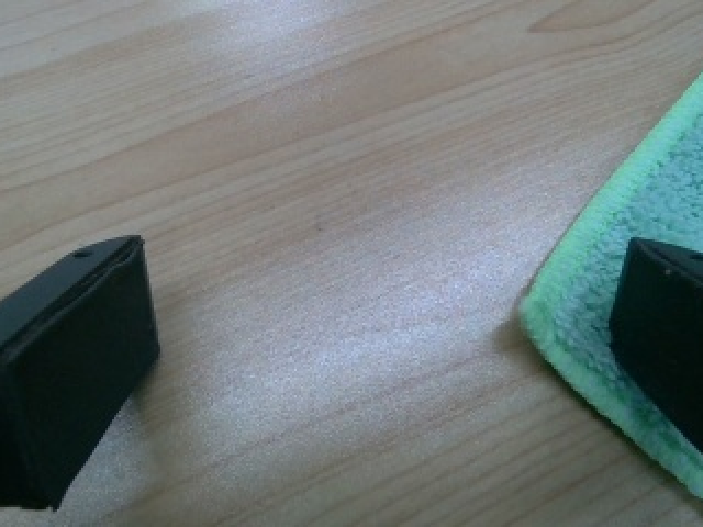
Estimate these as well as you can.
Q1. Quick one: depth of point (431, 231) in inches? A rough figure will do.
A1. It's about 4 inches away.

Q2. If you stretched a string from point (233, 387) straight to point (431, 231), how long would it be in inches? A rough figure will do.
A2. Roughly 2 inches.

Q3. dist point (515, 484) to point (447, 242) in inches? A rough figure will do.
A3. I get 2 inches.

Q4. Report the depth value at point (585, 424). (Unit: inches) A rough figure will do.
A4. Roughly 4 inches.

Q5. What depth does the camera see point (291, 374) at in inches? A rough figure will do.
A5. Roughly 4 inches.

